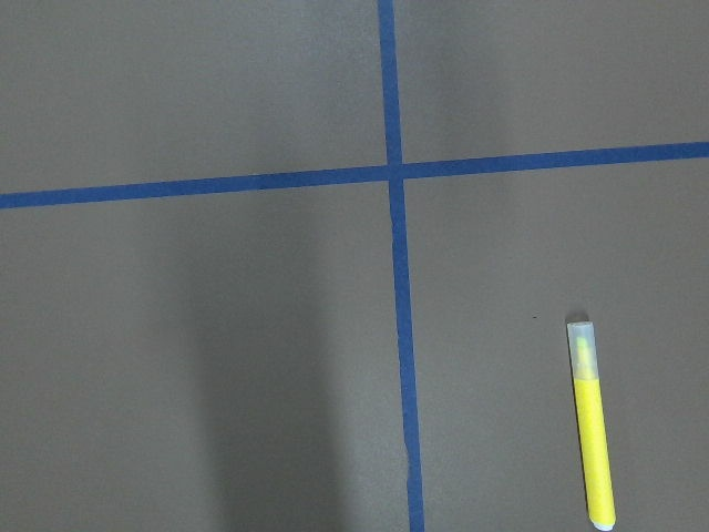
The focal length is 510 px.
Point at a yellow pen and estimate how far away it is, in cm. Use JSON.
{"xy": [592, 439], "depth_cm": 32.9}
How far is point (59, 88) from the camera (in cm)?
34.8
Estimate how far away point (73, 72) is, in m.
0.347
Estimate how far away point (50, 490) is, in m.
0.357
